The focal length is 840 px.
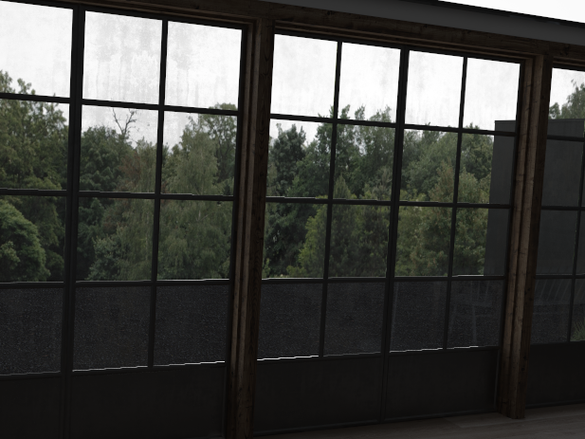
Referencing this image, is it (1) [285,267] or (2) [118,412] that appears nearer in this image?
(2) [118,412]

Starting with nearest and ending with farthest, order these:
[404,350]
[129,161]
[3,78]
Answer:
[3,78]
[129,161]
[404,350]

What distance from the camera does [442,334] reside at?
491 cm

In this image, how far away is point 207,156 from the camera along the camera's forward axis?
422cm

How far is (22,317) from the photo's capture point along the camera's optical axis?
3.92 meters

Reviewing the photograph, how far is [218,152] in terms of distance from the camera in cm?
424

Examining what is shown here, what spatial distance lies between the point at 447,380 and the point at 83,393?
2130mm

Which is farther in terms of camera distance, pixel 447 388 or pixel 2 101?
pixel 447 388

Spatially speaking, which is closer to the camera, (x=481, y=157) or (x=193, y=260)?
(x=193, y=260)

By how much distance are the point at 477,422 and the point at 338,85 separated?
2.14 metres

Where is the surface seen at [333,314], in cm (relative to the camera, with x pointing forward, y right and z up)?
(460, 23, -52)

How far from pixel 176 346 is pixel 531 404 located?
2381 millimetres

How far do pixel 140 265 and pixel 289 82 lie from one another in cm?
121

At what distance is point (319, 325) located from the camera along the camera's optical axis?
4570 millimetres

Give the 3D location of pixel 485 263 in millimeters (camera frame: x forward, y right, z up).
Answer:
(4998, 1159, -261)

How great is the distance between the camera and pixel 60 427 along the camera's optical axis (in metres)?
4.03

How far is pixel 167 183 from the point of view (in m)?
4.14

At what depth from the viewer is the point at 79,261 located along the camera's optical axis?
13.1 feet

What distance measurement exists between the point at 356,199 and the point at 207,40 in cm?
118

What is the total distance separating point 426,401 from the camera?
491 centimetres

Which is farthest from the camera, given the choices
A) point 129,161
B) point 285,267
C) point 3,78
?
point 285,267

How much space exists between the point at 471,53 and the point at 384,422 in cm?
218

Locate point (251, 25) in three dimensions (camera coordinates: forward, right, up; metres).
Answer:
(4.19, -0.21, 0.97)
